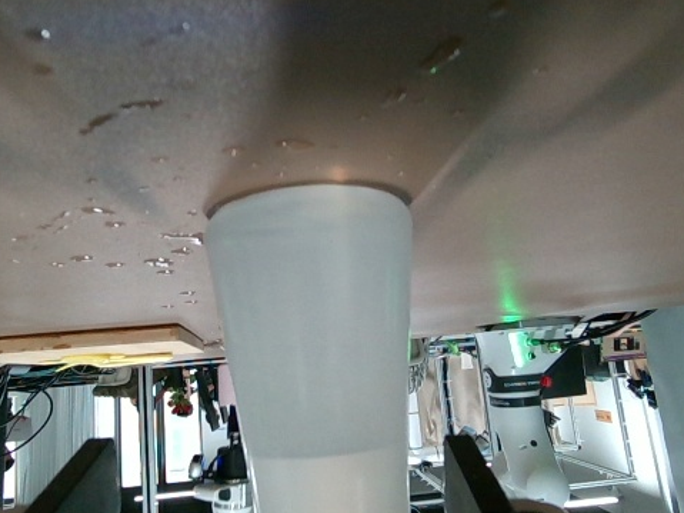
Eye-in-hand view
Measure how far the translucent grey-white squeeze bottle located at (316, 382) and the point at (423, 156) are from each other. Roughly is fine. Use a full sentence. The segment joining the translucent grey-white squeeze bottle located at (316, 382) and the point at (423, 156) has a length of 7 cm.
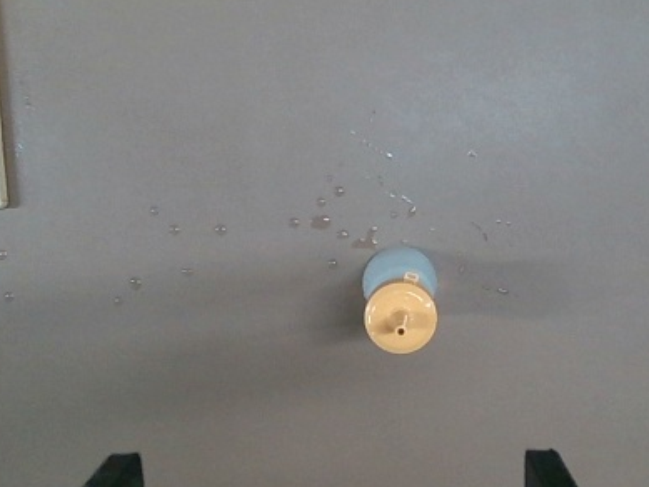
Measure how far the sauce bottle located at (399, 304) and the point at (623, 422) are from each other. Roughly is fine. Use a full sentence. The segment joining the sauce bottle located at (399, 304) and the point at (623, 422) has a length of 31 cm.
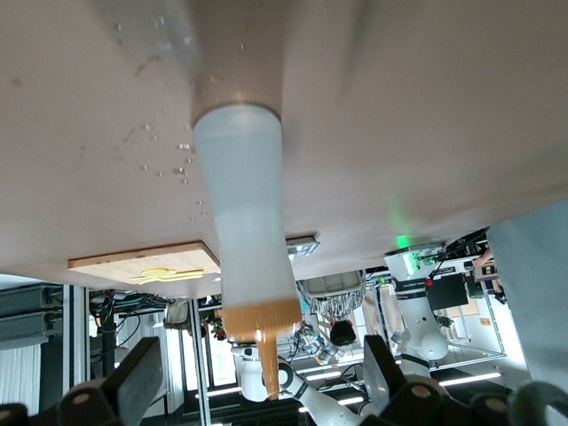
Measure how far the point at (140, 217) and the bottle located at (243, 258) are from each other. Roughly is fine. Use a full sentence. The segment joining the point at (140, 217) and the bottle located at (243, 258) has a length of 29 cm.
